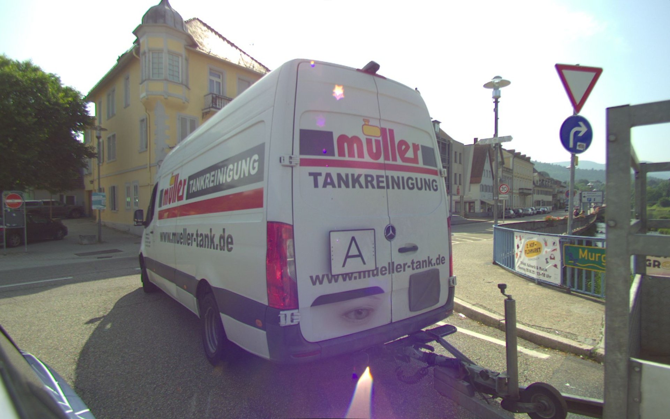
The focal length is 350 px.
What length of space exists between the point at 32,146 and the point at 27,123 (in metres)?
2.46

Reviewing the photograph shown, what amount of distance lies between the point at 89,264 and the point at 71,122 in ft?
46.4

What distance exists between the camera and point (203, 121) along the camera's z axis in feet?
13.1

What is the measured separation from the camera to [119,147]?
77.3 feet

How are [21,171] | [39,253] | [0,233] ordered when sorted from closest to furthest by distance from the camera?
[39,253]
[0,233]
[21,171]

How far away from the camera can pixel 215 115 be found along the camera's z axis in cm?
364

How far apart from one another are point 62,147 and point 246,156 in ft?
72.6

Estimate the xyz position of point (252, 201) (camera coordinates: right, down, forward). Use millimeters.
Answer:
(-590, -48, 2673)

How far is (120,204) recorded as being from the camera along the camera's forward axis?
23.5 m

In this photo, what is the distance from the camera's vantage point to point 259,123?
268 centimetres

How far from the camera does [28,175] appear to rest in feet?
59.8

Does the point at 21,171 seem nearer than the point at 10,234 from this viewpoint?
No

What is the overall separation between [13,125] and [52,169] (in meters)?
2.85

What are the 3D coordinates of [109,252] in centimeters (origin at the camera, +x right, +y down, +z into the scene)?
(-938, 183, 1484)

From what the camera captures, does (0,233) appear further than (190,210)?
Yes

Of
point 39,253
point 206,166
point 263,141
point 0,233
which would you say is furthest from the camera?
point 0,233

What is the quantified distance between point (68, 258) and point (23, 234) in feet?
9.86

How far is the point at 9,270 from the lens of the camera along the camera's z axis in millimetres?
10511

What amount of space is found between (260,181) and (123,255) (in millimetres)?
14367

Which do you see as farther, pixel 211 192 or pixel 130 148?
pixel 130 148

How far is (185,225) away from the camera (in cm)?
409

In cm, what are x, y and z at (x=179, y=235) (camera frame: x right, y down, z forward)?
(-186, 32, 430)

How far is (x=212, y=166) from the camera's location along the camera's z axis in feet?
11.2
